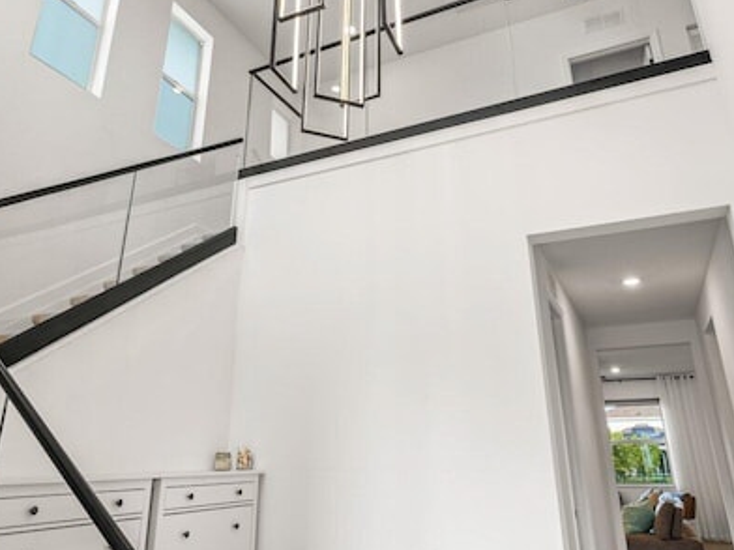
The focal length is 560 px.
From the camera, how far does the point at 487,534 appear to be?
122 inches

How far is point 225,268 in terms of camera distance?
13.7 ft

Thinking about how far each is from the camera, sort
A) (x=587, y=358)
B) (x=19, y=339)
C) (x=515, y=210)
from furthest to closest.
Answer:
(x=587, y=358), (x=515, y=210), (x=19, y=339)

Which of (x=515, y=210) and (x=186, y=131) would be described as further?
(x=186, y=131)

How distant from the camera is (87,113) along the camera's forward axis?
4937mm

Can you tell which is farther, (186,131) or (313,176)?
(186,131)

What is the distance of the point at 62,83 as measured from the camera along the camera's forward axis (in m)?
4.74

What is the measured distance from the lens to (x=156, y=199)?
4.37 metres

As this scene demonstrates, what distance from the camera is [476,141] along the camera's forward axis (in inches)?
148

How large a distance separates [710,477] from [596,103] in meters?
10.0

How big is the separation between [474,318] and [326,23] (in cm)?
502

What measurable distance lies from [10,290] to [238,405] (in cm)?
165

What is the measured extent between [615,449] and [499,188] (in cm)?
1053

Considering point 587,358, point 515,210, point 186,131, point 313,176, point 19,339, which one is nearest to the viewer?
point 19,339

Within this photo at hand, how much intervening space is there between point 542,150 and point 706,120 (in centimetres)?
92

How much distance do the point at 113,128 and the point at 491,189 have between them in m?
3.66

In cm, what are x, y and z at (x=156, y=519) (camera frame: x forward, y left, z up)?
(290, 106, -122)

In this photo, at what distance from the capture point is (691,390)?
11129 millimetres

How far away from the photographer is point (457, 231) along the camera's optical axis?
3637mm

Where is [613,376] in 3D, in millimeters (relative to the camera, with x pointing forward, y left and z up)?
(11964, -5185, -2116)

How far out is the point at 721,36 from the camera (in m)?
2.98

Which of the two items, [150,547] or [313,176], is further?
[313,176]

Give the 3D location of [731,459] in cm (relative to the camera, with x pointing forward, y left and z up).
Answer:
(570, -362, -181)
